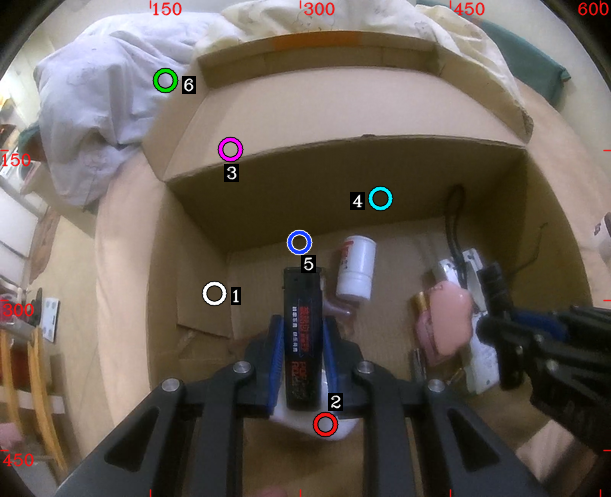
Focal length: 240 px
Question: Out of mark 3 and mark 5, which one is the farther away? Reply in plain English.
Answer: I think mark 5.

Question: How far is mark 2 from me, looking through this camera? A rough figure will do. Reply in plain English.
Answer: Close to 0.11 m.

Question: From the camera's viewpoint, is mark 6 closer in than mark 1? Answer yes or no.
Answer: No.

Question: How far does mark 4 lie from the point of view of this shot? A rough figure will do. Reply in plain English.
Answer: Approximately 0.17 m.

